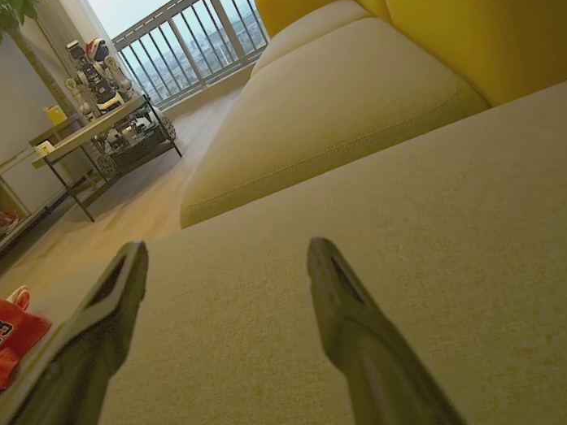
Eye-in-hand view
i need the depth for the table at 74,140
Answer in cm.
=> That's 216.4 centimeters.
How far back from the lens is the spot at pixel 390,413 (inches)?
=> Approximately 2.6 inches.
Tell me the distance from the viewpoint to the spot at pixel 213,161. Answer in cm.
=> The camera is 83.3 centimeters from the spot at pixel 213,161.
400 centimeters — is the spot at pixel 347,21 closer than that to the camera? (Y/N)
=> Y.
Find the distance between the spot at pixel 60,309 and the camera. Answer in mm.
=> About 505 millimeters from the camera.
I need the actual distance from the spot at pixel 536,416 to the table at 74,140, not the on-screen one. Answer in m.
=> Around 2.420 meters.
